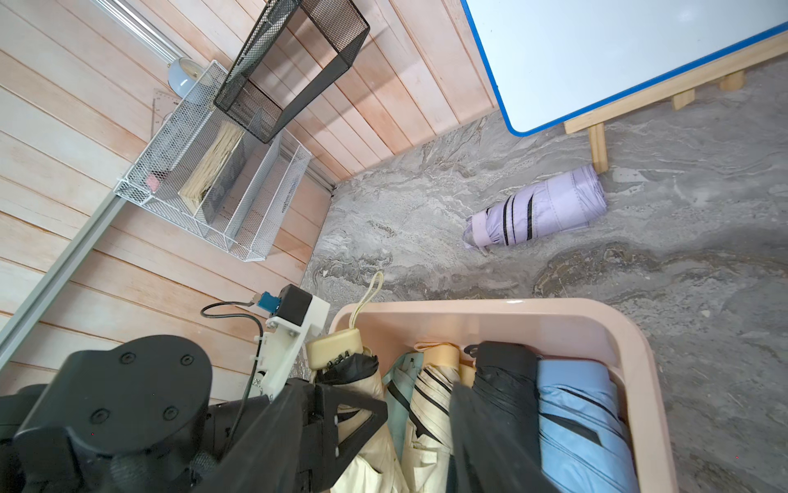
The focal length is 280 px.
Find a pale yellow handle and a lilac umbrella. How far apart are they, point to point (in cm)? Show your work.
Pale yellow handle: at (337, 345), depth ≈ 24.2 cm
Lilac umbrella: at (539, 209), depth ≈ 35.1 cm
Gap across the image ≈ 27.2 cm
Depth gap = 35.1 − 24.2 = 10.9 cm
Total distance = √(gap across the image² + depth gap²) = √(27.2² + 10.9²) = 29.3 cm
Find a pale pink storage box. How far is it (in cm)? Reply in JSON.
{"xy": [638, 341], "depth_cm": 15.8}
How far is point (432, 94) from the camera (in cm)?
60.9
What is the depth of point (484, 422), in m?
0.073
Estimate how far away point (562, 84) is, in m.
0.314
